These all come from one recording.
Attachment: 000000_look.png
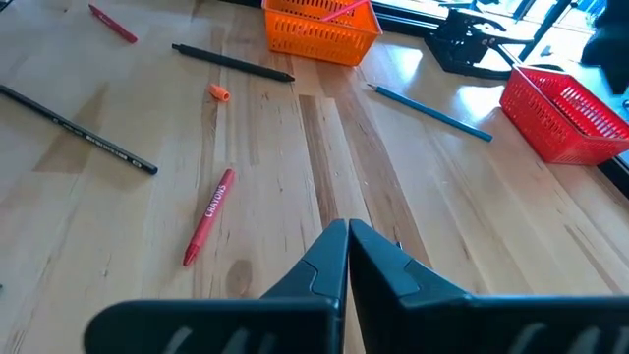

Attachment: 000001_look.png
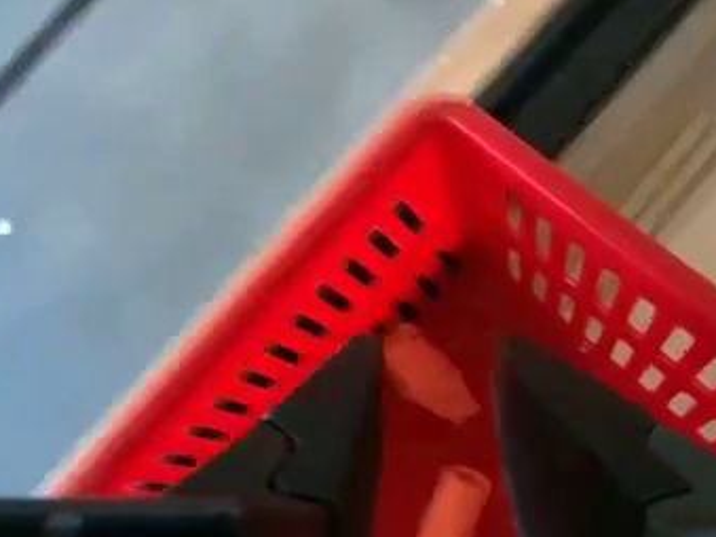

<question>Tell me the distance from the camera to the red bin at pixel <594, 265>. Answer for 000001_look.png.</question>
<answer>0.108 metres</answer>
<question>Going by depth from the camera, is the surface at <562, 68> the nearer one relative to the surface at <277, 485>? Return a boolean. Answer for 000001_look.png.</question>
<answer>false</answer>
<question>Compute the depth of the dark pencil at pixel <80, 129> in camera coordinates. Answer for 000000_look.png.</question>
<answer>0.254 metres</answer>
